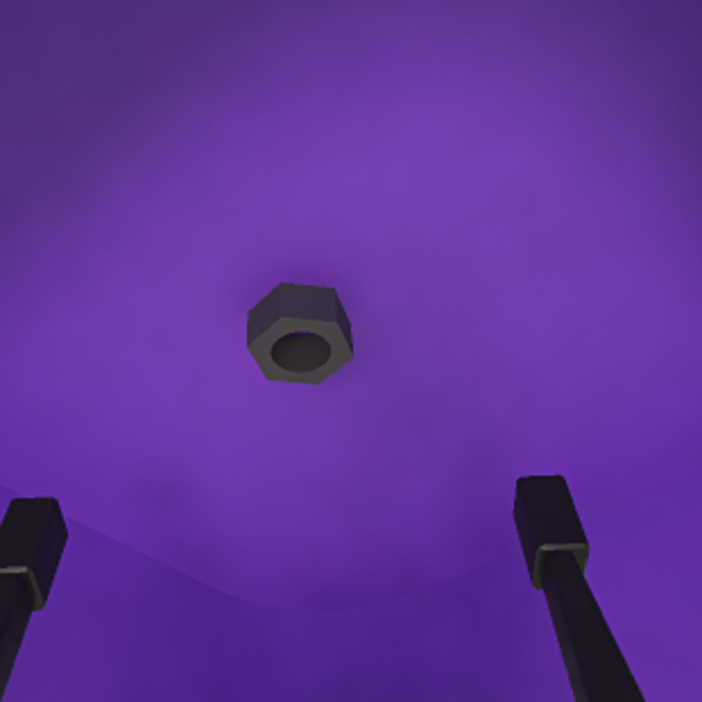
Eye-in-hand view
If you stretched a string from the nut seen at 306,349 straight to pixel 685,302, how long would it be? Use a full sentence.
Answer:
The distance of the nut seen at 306,349 from pixel 685,302 is about 8 cm.
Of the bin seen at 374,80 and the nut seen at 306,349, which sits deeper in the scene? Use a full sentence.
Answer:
As for the bin seen at 374,80 and the nut seen at 306,349, the farther away is the nut.
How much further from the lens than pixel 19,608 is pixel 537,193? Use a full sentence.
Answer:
The extra depth of pixel 537,193 over pixel 19,608 is 3 cm.
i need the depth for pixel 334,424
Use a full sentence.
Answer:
The image puts pixel 334,424 at a depth of 20 cm.
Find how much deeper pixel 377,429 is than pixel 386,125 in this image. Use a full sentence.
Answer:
Seen from the camera, pixel 377,429 lies further off than pixel 386,125 by about 7 cm.
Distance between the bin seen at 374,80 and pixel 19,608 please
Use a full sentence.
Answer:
The Euclidean distance from the bin seen at 374,80 to pixel 19,608 measures 10 cm.
